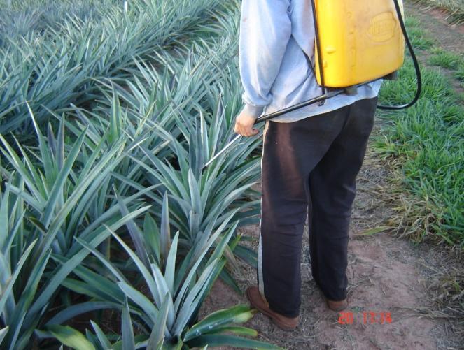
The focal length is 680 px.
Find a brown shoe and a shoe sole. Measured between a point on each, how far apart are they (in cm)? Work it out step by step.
Brown shoe: pixel (269, 312), depth ≈ 275.1 cm
Shoe sole: pixel (270, 316), depth ≈ 275.6 cm
Difference across the image ≈ 1.6 cm
Depth difference = 275.6 - 275.1 = 0.5 cm
Total distance = sqrt(difference across the image^2 + depth difference^2) = sqrt(1.6^2 + 0.5^2) = 1.7 cm
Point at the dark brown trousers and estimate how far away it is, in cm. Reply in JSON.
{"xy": [315, 193], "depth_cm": 261.8}
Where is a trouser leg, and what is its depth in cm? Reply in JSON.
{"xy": [288, 202], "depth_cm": 247.6}
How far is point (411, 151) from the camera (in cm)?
384.7
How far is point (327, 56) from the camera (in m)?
2.18
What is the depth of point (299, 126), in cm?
235.1
